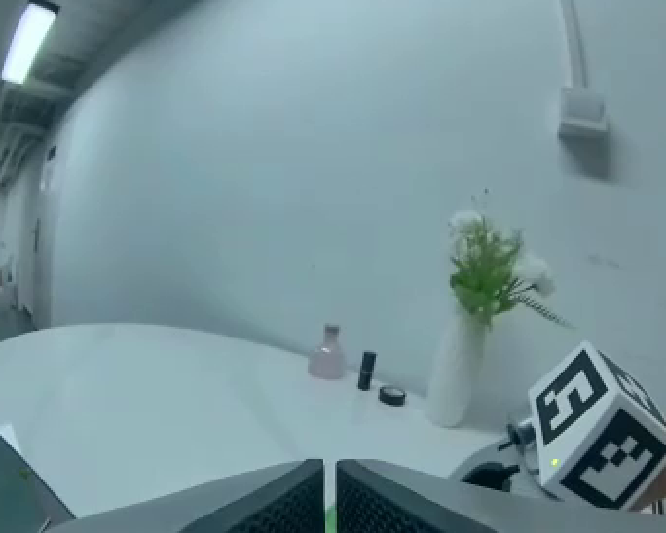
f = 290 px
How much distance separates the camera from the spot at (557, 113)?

~47.7 centimeters.

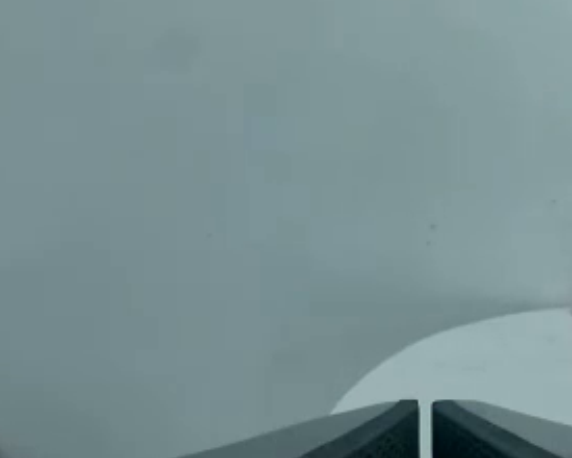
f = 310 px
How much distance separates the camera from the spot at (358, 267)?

~46.6 centimeters.

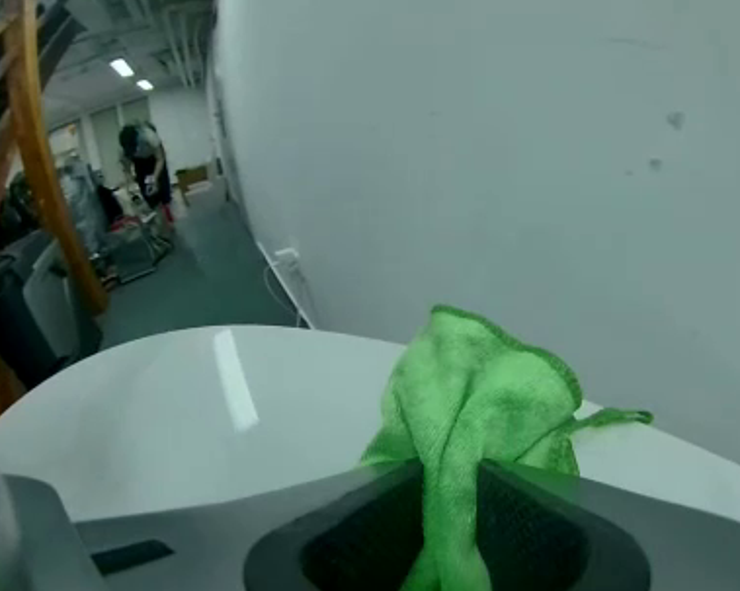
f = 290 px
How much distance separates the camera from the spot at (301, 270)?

~103.1 centimeters.

